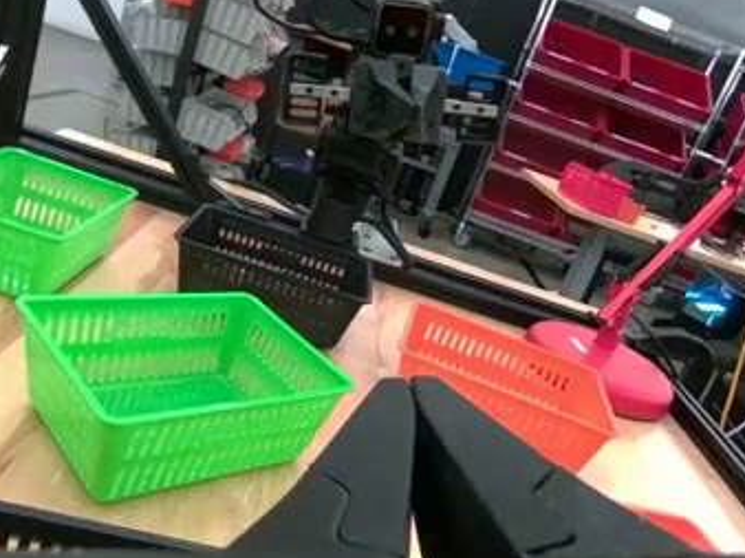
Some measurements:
**width of the green basket at (184, 389) less than 30 cm?**
Yes

**For the black basket at (261, 267) to reach the green basket at (184, 389), which vertical direction in the image does it need to move?**
Down

**Keeping the camera still, which direction would the green basket at (184, 389) have to move to be centred left-to-right in the image? Answer left or right.**
Right

